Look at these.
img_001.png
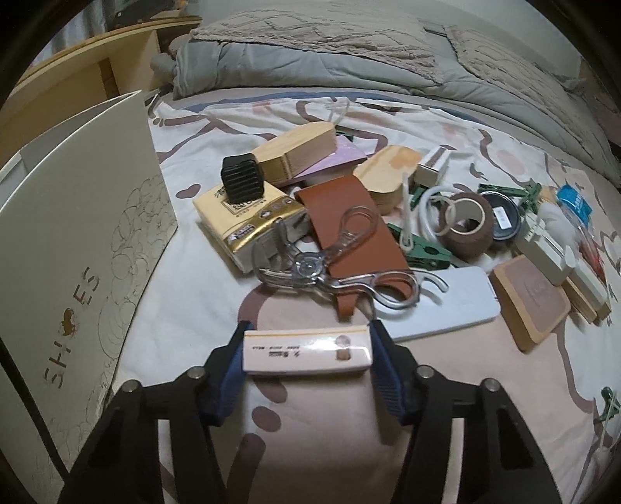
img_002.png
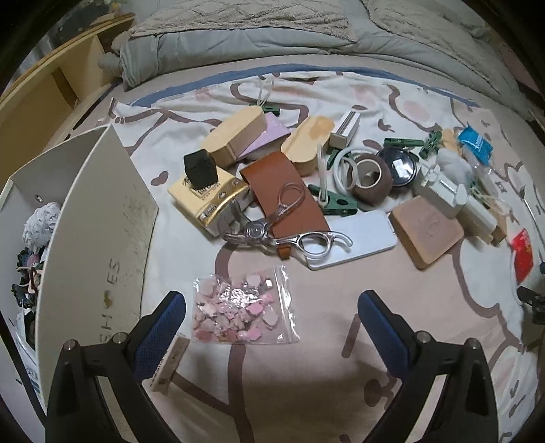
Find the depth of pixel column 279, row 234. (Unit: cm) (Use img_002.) 16.9
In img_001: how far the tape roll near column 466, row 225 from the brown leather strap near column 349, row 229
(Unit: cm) 8.1
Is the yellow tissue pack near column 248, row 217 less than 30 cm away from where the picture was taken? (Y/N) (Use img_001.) Y
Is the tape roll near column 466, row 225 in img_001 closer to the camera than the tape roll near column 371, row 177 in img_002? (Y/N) Y
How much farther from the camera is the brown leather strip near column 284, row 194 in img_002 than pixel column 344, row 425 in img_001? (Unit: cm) 9.0
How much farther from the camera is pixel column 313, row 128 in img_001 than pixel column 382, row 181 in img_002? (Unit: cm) 3.0
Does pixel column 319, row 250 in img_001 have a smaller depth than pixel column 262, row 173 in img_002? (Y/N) Y
